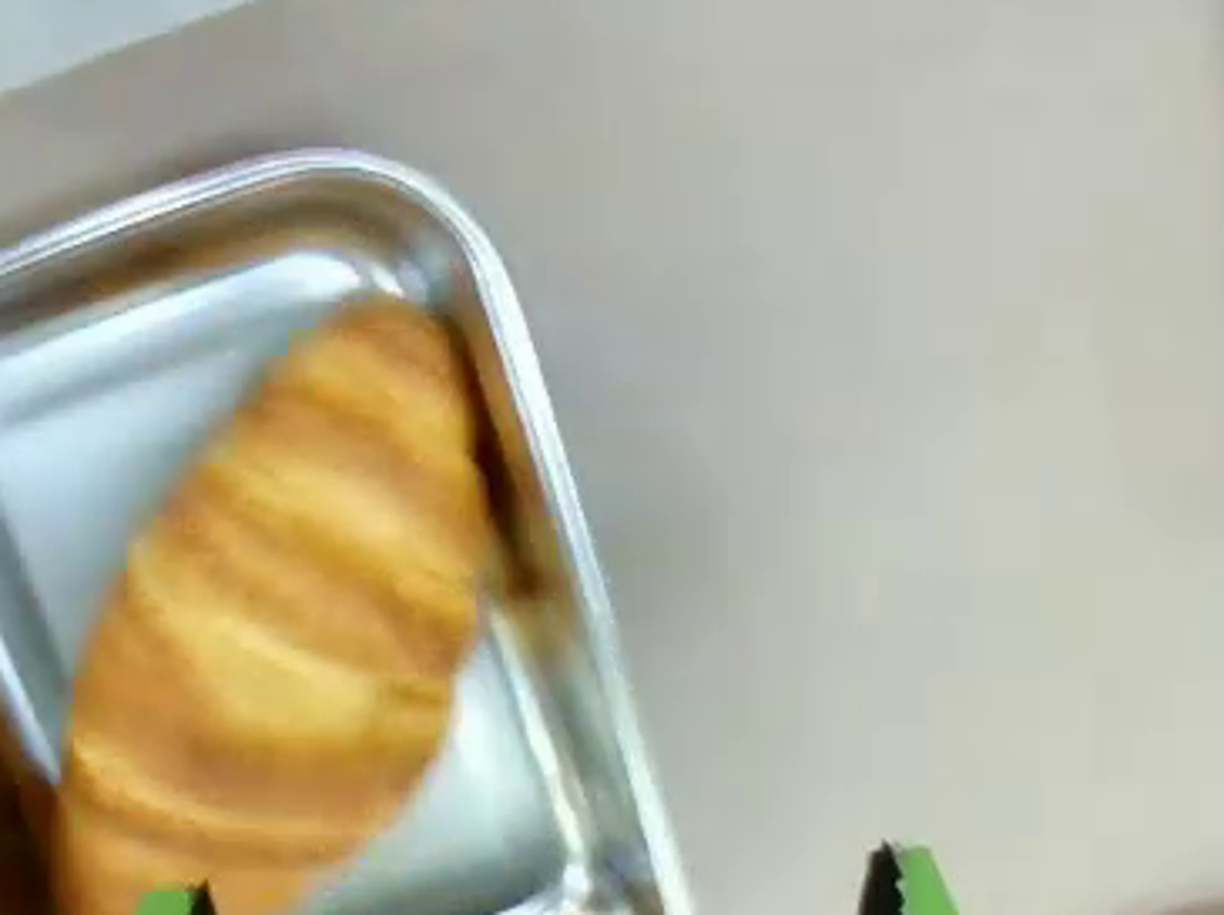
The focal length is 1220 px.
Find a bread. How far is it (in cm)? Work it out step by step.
Position in the image: (266, 678)
Edges: (118, 582), (445, 730)
Size in pixels = √((445 − 118)² + (730 − 582)²) = 359 px
Real size ≈ 6.3 cm
Depth = focal length × real size / size in pixels = 1220 × 6.3 / 359 = 21.4 cm
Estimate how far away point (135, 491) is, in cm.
23.1
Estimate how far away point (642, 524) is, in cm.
25.0
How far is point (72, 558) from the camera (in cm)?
23.4
